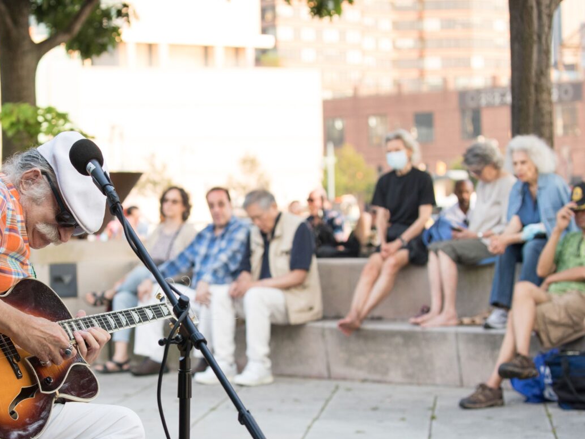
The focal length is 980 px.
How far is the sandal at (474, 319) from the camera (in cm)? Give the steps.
Opposite edges: (458, 324), (488, 315)
Physical size across the line of sight ≈ 25.5 cm
Apparent size = √((488 − 458)² + (324 − 315)²) = 31 px
Depth = focal length × physical size ÷ apparent size = 980 × 25.5 ÷ 31 = 806.1 cm
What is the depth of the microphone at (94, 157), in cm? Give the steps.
Opposite edges: (84, 138), (105, 195)
Physical size across the line of sight ≈ 19.8 cm
Apparent size = √((105 − 84)² + (195 − 138)²) = 61 px
Depth = focal length × physical size ÷ apparent size = 980 × 19.8 ÷ 61 = 318.1 cm
